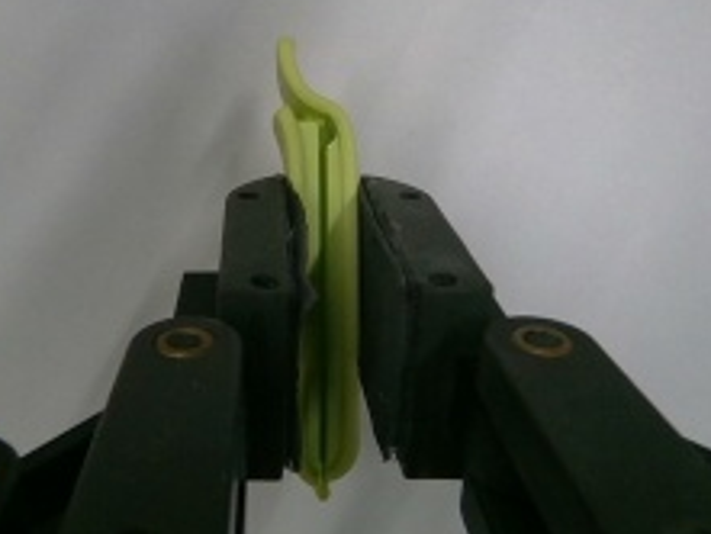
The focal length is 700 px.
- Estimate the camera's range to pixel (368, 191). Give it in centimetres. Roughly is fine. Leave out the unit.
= 10
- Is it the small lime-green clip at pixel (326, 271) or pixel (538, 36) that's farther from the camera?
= pixel (538, 36)
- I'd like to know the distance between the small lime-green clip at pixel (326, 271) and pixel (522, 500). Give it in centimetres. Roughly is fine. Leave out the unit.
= 4
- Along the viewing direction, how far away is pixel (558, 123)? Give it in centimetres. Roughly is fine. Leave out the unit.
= 14
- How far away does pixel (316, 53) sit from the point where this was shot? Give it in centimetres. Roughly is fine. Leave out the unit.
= 14
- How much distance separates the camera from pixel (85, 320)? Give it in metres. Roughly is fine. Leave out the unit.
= 0.12
